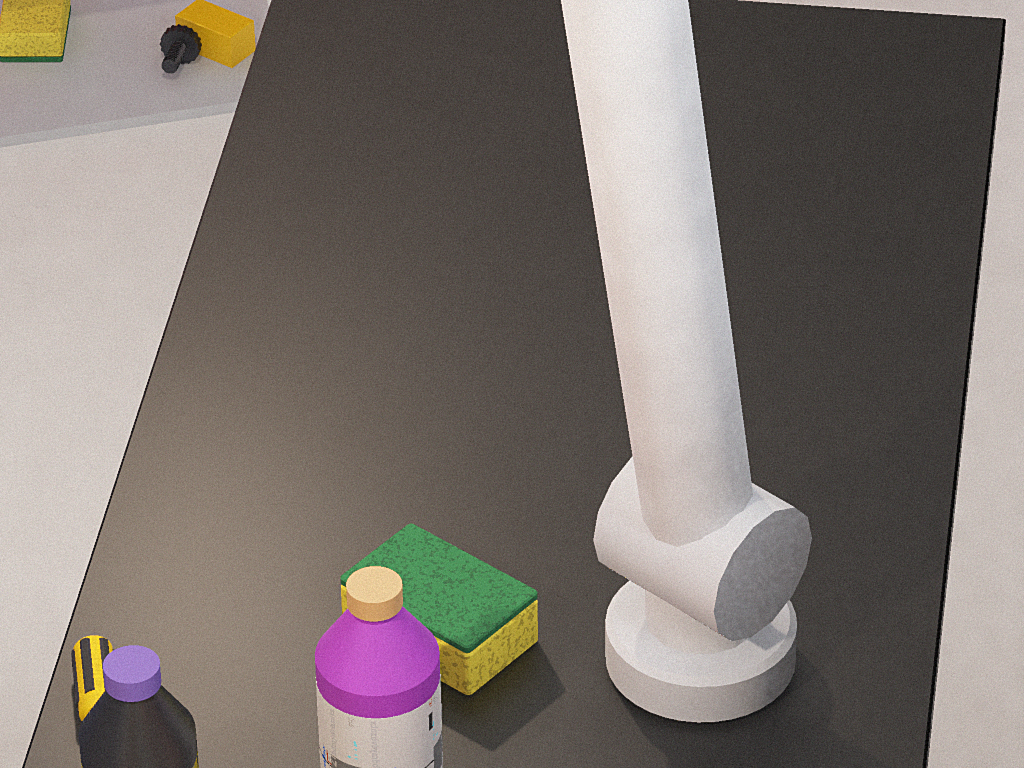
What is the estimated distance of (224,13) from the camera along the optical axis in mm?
4421

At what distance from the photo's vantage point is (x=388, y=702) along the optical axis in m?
2.522

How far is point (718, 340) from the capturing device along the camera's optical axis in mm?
2506

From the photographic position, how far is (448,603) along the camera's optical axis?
2.689 metres

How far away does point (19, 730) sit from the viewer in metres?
3.720

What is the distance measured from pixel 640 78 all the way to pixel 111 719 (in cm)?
44.7

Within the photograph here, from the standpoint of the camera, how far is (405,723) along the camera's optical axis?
8.317 feet

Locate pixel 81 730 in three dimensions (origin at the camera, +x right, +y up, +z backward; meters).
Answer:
(-0.229, -0.184, -2.500)

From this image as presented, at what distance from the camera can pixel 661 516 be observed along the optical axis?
2596mm

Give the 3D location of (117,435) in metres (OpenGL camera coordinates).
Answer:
(-0.336, -0.044, -4.007)

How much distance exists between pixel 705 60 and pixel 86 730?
87.2cm

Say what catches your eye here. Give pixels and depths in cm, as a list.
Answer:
- bottle (378, 681): 251.7 cm

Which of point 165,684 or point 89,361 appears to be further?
point 89,361

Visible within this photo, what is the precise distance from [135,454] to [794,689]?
17.60 inches

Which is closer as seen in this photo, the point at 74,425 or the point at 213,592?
the point at 213,592

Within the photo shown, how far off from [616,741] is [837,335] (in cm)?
39.7

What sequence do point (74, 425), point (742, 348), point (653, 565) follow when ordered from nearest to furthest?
1. point (653, 565)
2. point (742, 348)
3. point (74, 425)

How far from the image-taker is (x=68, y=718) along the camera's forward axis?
2.675 metres
